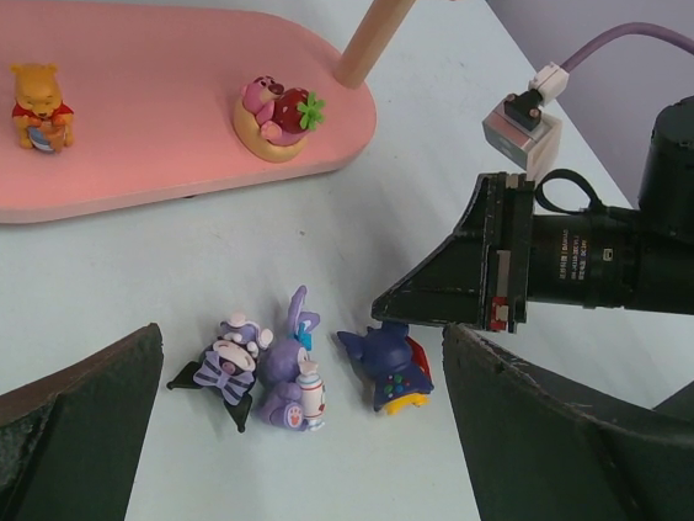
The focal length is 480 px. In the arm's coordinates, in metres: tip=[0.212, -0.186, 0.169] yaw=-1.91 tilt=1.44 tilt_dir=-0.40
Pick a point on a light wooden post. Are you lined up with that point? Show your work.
Light wooden post: at (390, 6)
Where the gripper would land if it went straight down: (189, 446)
Offset right in the picture: about 0.098 m
Offset up in the picture: about 0.330 m
Picture right, in the arm's axes = (cos(yaw), sin(yaw)) = (cos(-1.91), sin(-1.91)) = (-0.333, -0.943)
Picture up, in the arm's axes = (-sin(yaw), cos(yaw)) = (0.943, -0.333)
Move = offset right * picture right + offset up * picture up = 0.098 * (-0.333, -0.943) + 0.330 * (0.943, -0.333) = (0.279, -0.202) m
Target = tip + move = (0.212, -0.186) + (0.279, -0.202) = (0.491, -0.388) m
Distance to move = sqrt(0.279^2 + (-0.202)^2) = 0.344 m
Lined up (within 0.02 m)? 0.344 >= 0.02, so no
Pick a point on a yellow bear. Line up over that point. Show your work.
Yellow bear: at (39, 107)
Where the gripper would land if it went straight down: (189, 446)
Offset right in the picture: about -0.117 m
Offset up in the picture: about 0.158 m
Picture right, in the arm's axes = (cos(yaw), sin(yaw)) = (cos(-1.91), sin(-1.91)) = (-0.333, -0.943)
Picture up, in the arm's axes = (-sin(yaw), cos(yaw)) = (0.943, -0.333)
Move = offset right * picture right + offset up * picture up = -0.117 * (-0.333, -0.943) + 0.158 * (0.943, -0.333) = (0.188, 0.058) m
Target = tip + move = (0.212, -0.186) + (0.188, 0.058) = (0.400, -0.128) m
Distance to move = sqrt(0.188^2 + 0.058^2) = 0.197 m
Lined up to begin with (within 0.02 m)? 0.197 >= 0.02, so no
